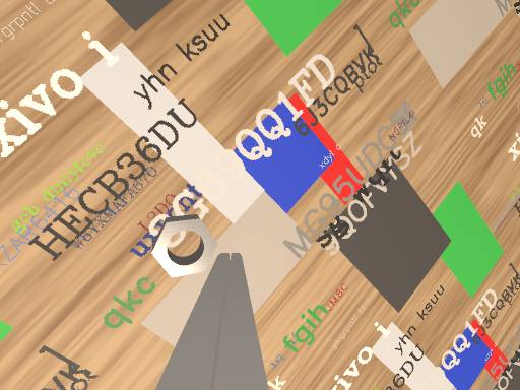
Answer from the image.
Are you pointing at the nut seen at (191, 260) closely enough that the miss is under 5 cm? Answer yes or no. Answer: Yes
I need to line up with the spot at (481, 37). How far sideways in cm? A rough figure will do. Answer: 17 cm right
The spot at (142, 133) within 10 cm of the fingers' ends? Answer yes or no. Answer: Yes
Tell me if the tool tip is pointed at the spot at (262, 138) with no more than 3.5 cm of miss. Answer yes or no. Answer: Yes
